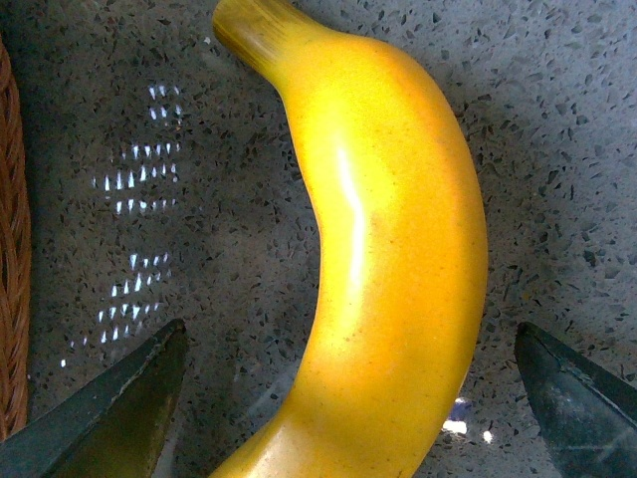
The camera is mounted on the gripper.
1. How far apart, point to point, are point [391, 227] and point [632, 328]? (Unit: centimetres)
7.6
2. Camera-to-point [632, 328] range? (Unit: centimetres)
10.1
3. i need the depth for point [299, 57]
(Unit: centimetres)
8.8
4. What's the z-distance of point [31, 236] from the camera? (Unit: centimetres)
13.4
